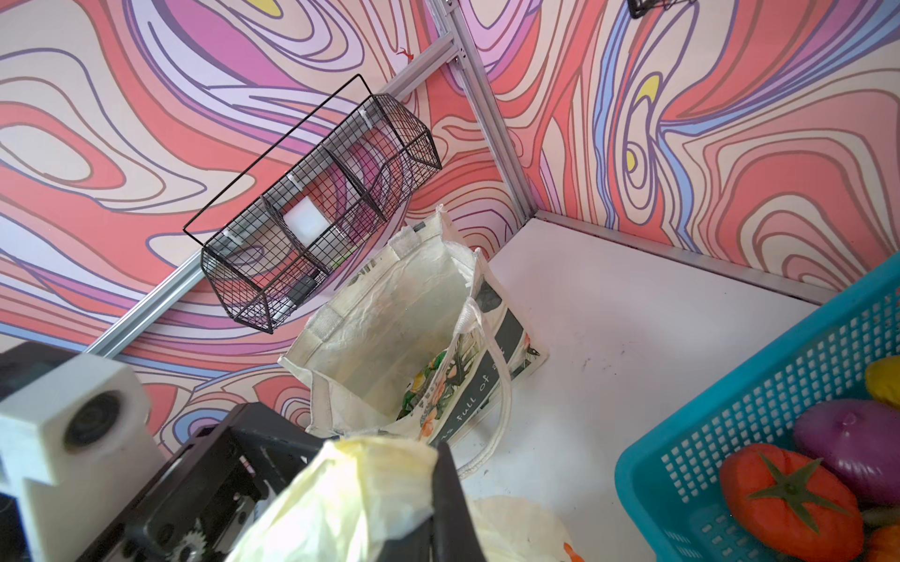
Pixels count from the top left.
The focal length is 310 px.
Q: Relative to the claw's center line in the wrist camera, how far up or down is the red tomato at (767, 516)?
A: In the wrist view, the vertical jog that puts the tool tip in line with the red tomato at (767, 516) is 6.9 inches down.
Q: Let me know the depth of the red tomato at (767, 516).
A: The red tomato at (767, 516) sits 9.6 inches from the camera.
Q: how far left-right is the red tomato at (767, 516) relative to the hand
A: Measured left/right from the fingertips, the red tomato at (767, 516) sits 10.4 inches right.
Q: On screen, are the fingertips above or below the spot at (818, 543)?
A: In the picture, the fingertips are above the spot at (818, 543).
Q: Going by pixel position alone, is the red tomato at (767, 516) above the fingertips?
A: No.
